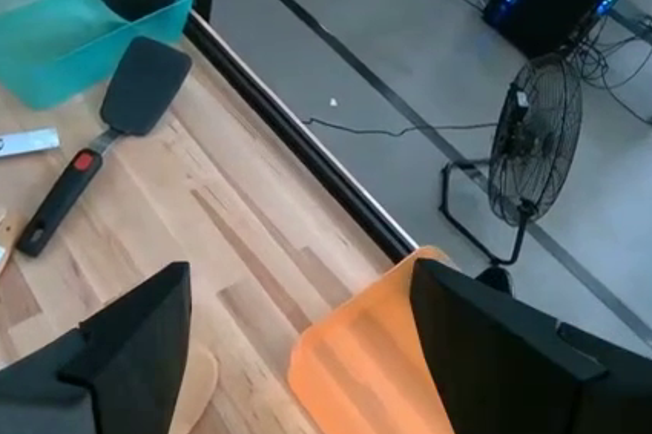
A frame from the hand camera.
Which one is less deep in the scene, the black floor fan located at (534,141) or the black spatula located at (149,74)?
The black spatula
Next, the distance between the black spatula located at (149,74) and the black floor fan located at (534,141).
134.3 cm
